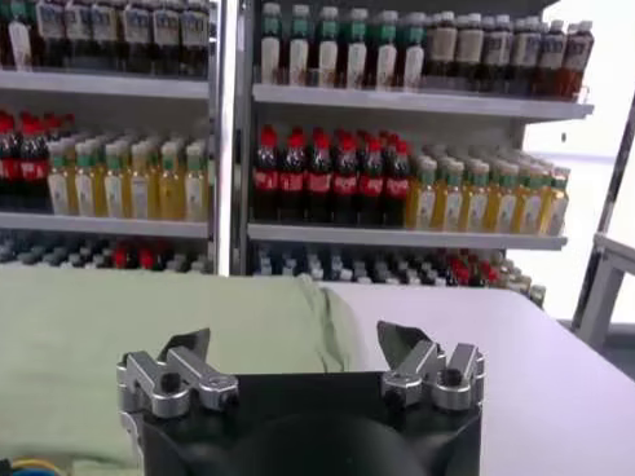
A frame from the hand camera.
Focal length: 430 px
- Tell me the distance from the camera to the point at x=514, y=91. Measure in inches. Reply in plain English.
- The camera is 45.6 in from the point at x=514, y=91.
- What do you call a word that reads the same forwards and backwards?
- A palindrome.
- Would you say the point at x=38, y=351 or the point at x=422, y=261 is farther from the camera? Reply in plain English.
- the point at x=422, y=261
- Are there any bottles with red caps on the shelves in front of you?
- Yes, there are.
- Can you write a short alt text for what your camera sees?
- A robot gripper faces a table partly covered in cloth, with shelves of bottled drinks behind it.
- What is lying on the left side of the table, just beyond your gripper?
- It's a pale green piece of fabric.
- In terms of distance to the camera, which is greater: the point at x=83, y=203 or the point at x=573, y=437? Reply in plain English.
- The point at x=83, y=203 is more distant.
